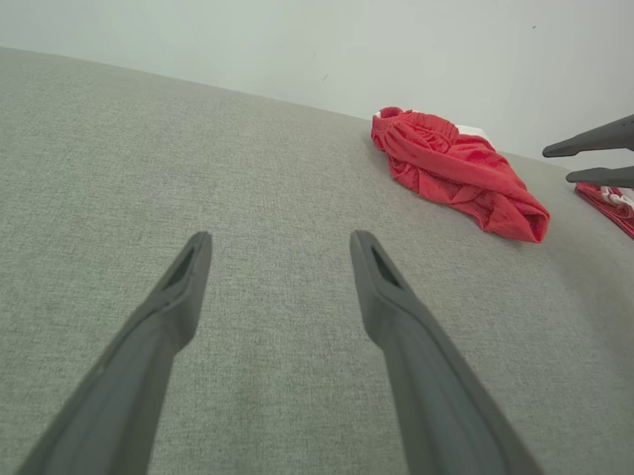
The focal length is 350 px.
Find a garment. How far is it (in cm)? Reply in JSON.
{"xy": [456, 174], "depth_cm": 28.4}
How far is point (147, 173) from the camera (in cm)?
23.7
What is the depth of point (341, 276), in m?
0.214
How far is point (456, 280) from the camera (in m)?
0.240
